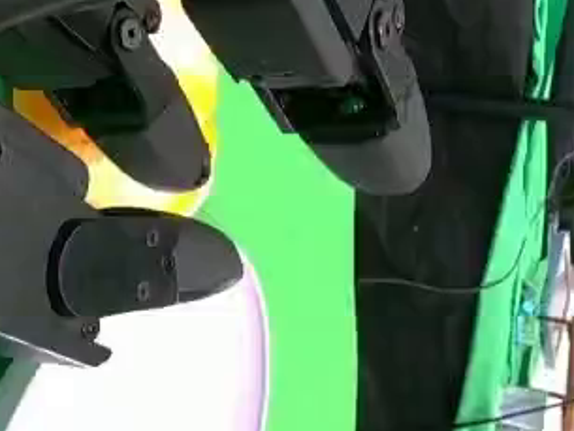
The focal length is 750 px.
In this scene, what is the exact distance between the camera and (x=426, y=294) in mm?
947

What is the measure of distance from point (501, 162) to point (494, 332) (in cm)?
21.8

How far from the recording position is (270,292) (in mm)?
435

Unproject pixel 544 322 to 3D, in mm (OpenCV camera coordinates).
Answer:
(461, 191, 1344)

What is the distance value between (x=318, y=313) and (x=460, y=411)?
1.686 feet

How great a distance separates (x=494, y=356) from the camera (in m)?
0.944

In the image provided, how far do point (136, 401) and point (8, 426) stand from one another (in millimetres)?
102

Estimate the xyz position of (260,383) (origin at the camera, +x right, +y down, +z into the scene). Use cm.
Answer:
(-1.3, 8.4, 38.4)

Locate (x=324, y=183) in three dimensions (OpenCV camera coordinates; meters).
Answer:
(0.026, -0.022, 0.504)

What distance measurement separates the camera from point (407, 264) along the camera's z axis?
94.9 cm

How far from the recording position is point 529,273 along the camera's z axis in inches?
43.07

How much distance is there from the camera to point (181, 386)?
341 millimetres

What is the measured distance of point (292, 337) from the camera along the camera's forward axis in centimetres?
48.2

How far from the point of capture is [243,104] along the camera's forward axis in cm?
37.4

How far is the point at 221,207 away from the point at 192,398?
8.9cm

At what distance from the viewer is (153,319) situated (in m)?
0.307
